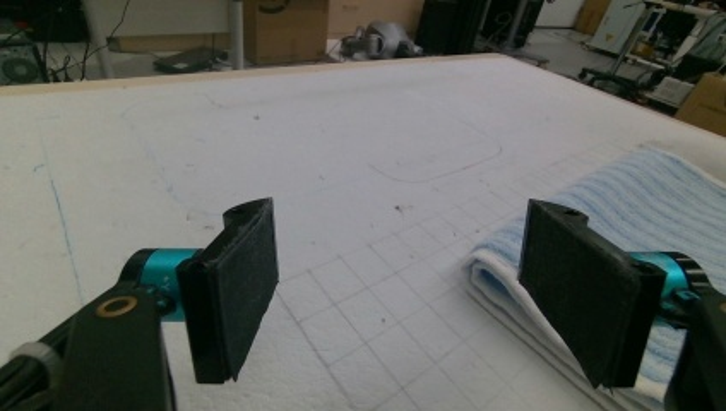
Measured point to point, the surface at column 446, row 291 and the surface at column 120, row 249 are 16cm apart.
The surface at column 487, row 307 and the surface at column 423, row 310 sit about 3cm from each other.
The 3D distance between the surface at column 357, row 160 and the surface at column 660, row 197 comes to 24cm.
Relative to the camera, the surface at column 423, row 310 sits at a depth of 18cm.
